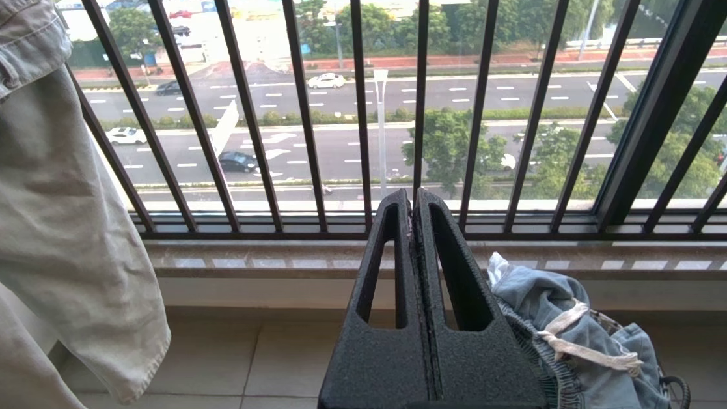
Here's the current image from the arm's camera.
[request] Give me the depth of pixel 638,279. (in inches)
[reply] I'd say 44.7 inches.
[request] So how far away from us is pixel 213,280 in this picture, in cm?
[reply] It's 126.5 centimetres away.
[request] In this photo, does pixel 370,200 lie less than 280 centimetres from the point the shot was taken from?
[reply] Yes.
